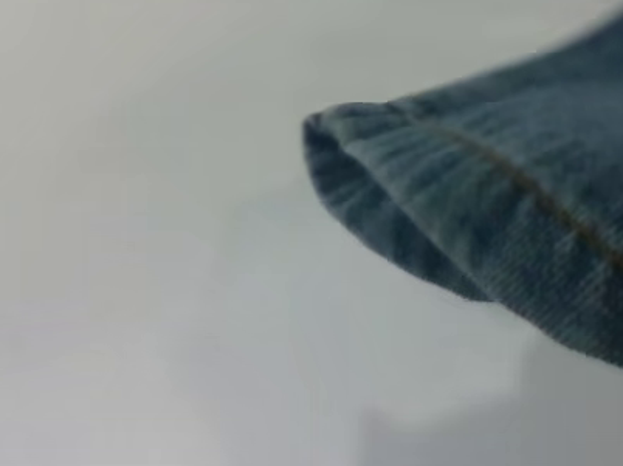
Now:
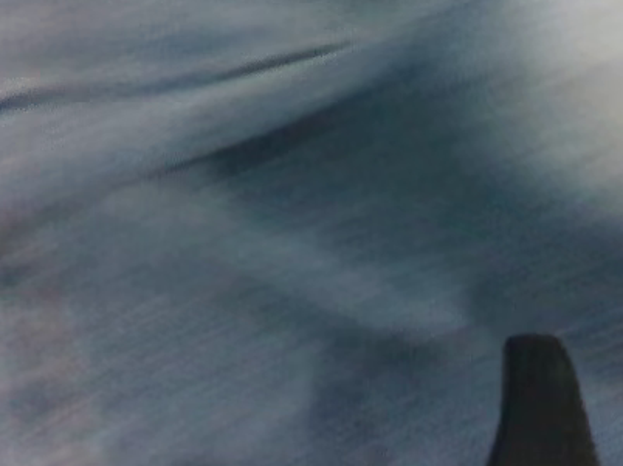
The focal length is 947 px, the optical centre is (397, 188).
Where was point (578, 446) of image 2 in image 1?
on the gripper
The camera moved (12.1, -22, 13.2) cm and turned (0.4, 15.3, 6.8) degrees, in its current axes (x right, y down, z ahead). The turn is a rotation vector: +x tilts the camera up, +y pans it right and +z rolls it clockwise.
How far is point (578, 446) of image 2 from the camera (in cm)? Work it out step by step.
Match in image 1: it moves with the camera, so can't triangulate
Estimated depth ≈ 9.7 cm
